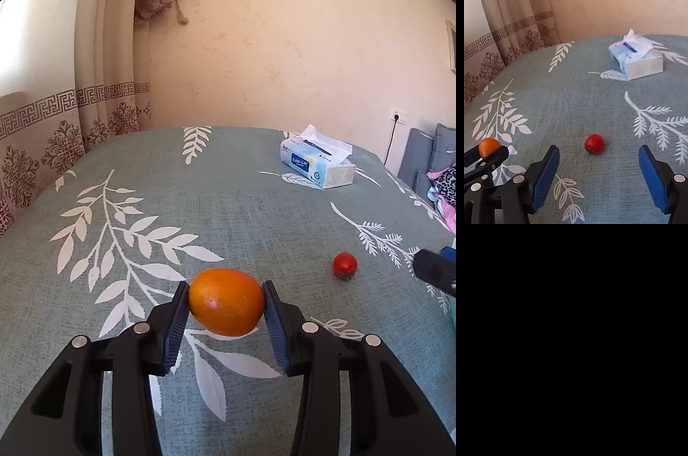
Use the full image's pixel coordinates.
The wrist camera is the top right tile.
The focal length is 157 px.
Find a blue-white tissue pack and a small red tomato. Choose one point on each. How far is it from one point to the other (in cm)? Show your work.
Blue-white tissue pack: at (637, 61), depth ≈ 30.4 cm
Small red tomato: at (594, 143), depth ≈ 20.5 cm
Offset in the image plane ≈ 16.8 cm
Depth offset = 30.4 - 20.5 = 9.9 cm
Straight-line distance = √(offset in the image plane² + depth offset²) = √(16.8² + 9.9²) = 19.5 cm
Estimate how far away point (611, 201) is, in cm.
15.8
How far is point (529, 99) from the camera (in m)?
0.346
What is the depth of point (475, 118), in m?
0.322
